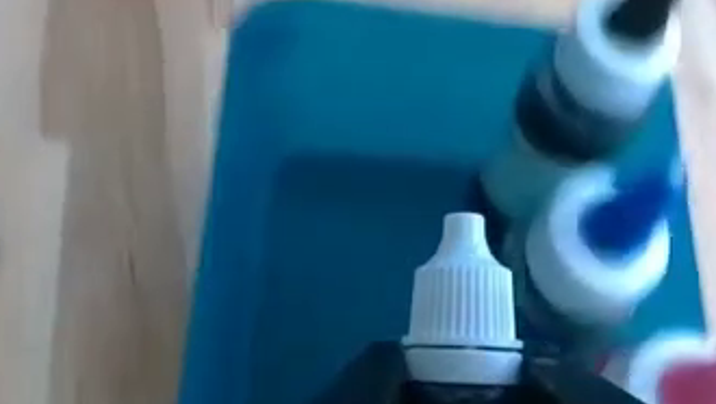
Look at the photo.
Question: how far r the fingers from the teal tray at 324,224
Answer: approximately 13.7 cm

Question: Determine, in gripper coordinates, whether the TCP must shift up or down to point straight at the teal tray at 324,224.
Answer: down

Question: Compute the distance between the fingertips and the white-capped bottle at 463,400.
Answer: approximately 1.9 cm

